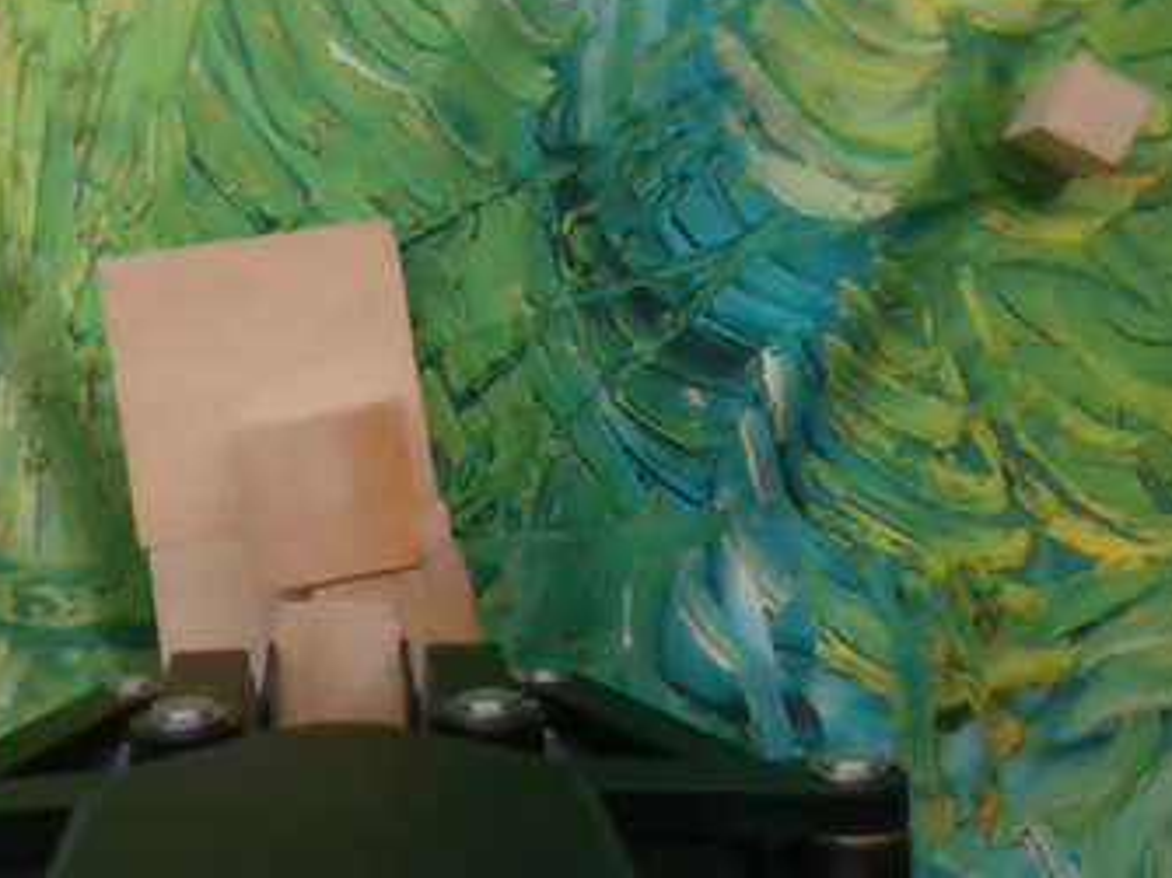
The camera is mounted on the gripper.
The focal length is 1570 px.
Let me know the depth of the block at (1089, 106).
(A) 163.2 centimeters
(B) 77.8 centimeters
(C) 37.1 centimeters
C
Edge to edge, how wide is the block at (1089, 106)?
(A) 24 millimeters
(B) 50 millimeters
A
